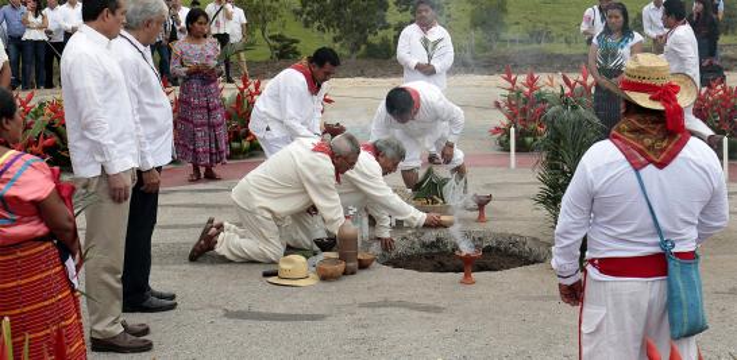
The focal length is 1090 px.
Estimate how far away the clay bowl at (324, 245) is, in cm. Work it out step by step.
Edges: (313, 242), (336, 241)
Physical span ≈ 16.1 cm
Apparent span = sqrt((336 - 313)^2 + (242 - 241)^2) = 23 px
Distance = focal length * physical span / apparent span = 1090 * 16.1 / 23 = 763.0 cm
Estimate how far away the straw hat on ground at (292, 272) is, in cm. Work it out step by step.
Edges: (265, 277), (318, 277)
Physical span ≈ 33.4 cm
Apparent span = 318 - 265 = 53 px
Distance = focal length * physical span / apparent span = 1090 * 33.4 / 53 = 686.9 cm
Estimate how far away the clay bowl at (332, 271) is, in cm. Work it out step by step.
Edges: (315, 268), (345, 268)
Physical span ≈ 18.5 cm
Apparent span = 345 - 315 = 30 px
Distance = focal length * physical span / apparent span = 1090 * 18.5 / 30 = 672.2 cm
